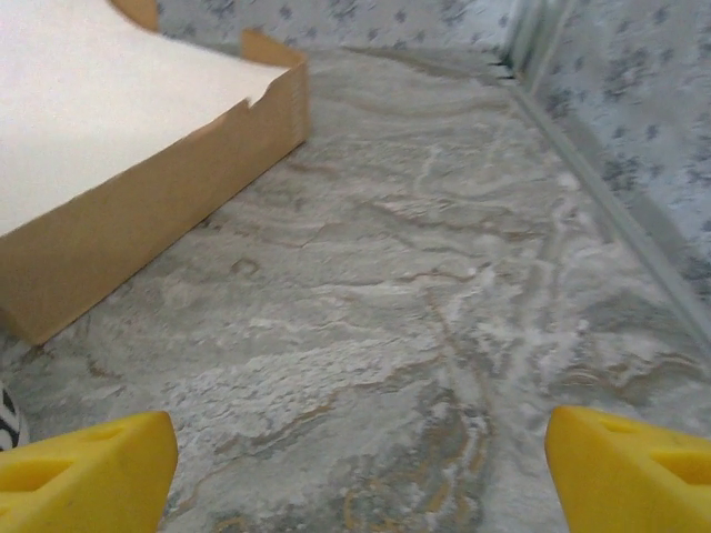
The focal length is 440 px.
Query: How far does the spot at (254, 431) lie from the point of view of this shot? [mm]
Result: 175 mm.
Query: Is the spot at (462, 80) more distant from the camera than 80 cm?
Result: No.
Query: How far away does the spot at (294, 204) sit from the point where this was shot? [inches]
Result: 10.3 in.
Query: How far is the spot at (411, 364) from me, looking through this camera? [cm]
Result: 20.2 cm.
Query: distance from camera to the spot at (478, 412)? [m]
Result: 0.190 m.
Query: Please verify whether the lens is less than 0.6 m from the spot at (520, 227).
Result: Yes.
